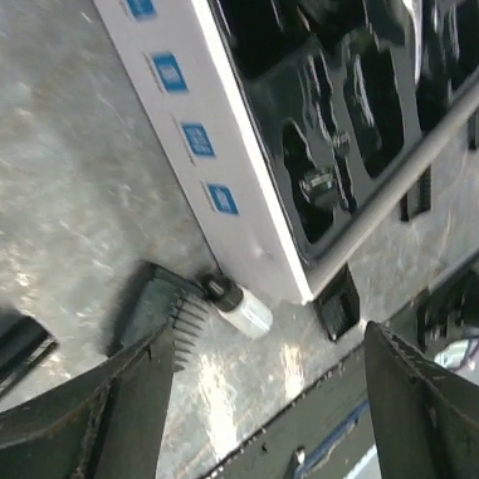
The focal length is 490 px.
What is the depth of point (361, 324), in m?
0.410
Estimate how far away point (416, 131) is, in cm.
31.1
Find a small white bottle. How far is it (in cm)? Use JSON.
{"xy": [236, 303], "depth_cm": 27.0}
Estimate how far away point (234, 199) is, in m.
0.220
